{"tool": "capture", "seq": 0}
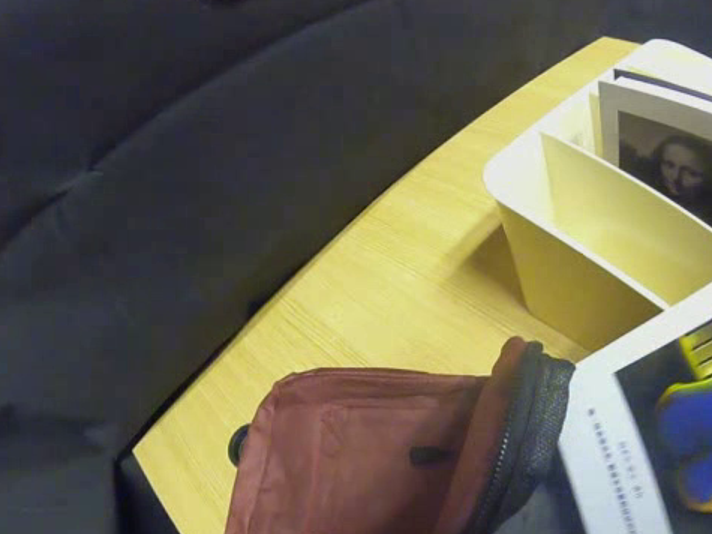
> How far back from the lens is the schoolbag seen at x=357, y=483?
32.1 centimeters
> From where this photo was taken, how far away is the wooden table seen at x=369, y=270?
60.4 centimeters
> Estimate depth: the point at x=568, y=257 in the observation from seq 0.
33.1 centimeters
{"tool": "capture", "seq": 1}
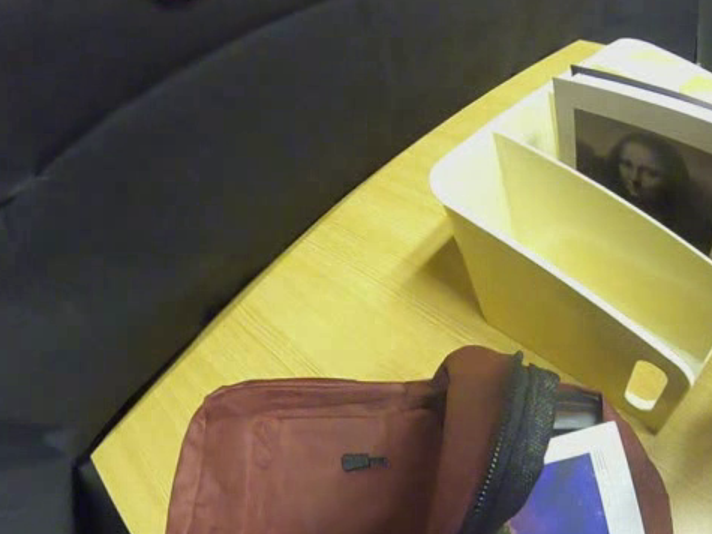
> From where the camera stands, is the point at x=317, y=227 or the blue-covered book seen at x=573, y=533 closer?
the blue-covered book seen at x=573, y=533
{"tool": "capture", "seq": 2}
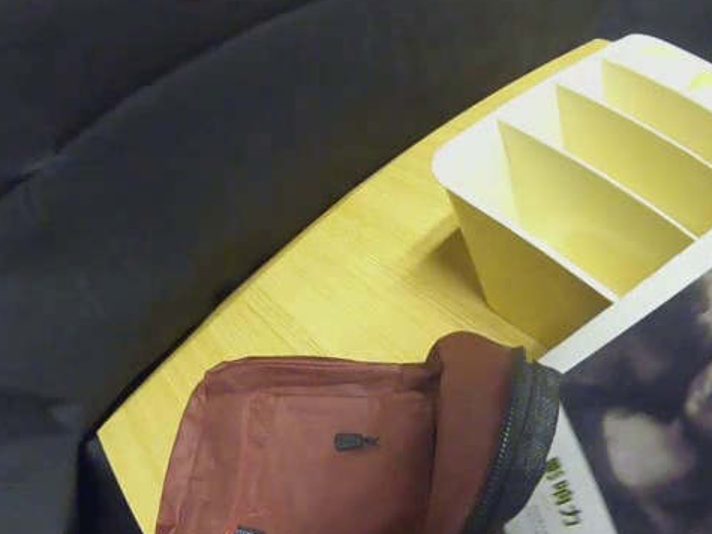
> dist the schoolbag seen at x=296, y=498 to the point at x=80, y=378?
34.8 centimeters
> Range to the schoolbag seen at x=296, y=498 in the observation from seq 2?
29.8 centimeters
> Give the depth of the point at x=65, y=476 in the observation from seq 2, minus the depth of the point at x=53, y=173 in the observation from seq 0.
15.0 centimeters
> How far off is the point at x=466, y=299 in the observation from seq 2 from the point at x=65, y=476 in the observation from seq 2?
53.7 centimeters
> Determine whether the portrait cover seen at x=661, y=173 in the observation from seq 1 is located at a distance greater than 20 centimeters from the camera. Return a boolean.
true
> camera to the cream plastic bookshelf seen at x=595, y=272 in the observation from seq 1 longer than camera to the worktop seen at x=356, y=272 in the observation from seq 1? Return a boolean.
false
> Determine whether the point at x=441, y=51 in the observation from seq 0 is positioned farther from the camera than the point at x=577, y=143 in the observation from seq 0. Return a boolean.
true
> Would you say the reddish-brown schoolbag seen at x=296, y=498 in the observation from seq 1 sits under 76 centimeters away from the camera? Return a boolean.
true
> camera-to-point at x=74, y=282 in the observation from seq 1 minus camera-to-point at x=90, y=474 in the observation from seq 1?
-15.4 centimeters
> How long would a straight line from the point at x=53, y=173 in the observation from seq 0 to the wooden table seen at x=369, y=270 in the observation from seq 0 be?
39.7 centimeters
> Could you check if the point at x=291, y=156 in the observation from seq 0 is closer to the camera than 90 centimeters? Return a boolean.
true
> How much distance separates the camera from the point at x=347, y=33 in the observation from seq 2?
41.6 centimeters
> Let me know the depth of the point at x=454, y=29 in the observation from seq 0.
49.1 centimeters
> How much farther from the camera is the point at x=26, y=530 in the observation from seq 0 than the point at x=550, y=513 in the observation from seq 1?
7.3 centimeters
